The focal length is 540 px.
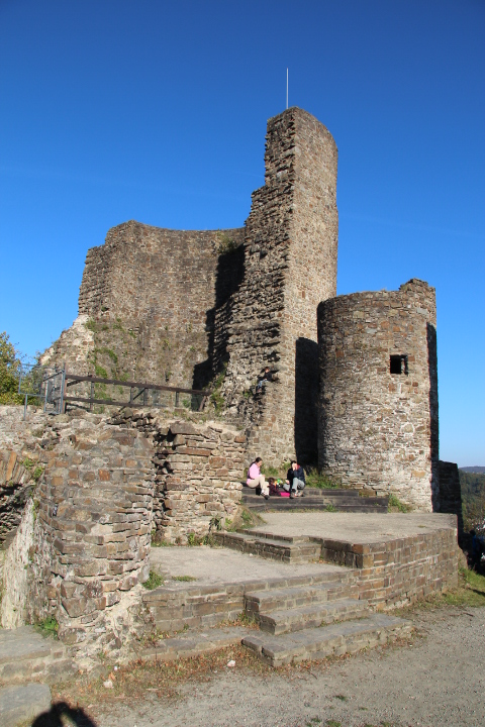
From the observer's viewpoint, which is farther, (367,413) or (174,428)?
(367,413)

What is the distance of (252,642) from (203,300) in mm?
17455

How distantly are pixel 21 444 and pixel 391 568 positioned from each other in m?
6.21

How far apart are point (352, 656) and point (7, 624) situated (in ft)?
15.0

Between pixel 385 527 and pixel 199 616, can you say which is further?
pixel 385 527

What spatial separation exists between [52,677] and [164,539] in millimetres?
4375

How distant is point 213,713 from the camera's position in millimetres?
4496

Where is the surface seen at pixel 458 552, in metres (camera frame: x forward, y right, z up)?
(11.54, 4.58, -4.02)

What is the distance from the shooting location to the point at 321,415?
631 inches

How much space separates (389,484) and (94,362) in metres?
10.7

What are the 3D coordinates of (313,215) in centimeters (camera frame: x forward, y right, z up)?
(1833, 240, 499)

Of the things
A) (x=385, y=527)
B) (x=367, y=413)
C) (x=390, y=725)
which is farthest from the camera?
(x=367, y=413)

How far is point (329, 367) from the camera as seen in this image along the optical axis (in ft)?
52.6

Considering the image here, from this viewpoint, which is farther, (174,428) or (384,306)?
(384,306)

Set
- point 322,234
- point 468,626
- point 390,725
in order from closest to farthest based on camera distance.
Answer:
point 390,725
point 468,626
point 322,234

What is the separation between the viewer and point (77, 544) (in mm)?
5207

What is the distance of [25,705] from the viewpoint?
416cm

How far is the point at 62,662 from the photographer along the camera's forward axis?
4.74m

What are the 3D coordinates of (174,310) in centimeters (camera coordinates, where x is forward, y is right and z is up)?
(2206, -277, 215)

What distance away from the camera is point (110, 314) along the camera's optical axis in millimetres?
20641

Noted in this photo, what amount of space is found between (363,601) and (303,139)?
15.2 metres

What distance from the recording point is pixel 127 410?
35.6 ft

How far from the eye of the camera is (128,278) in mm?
21625
